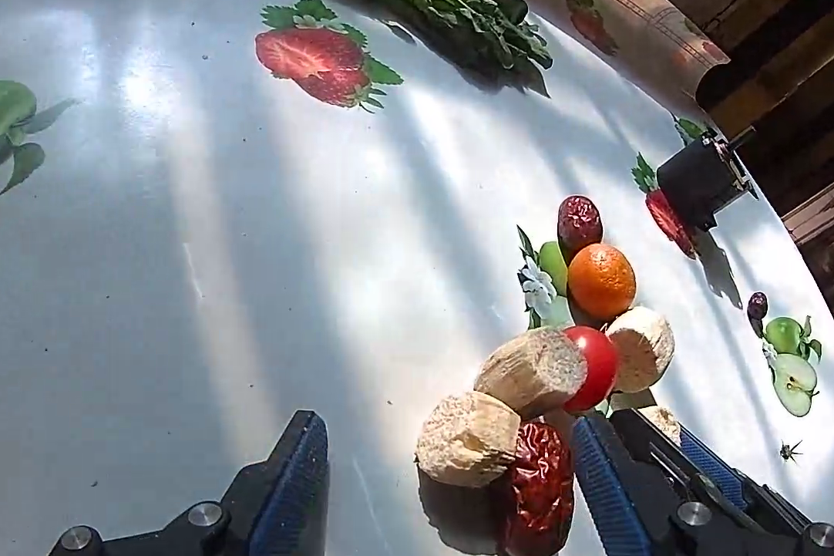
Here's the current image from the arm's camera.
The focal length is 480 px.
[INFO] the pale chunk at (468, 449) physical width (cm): 3
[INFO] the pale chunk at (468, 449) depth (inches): 5
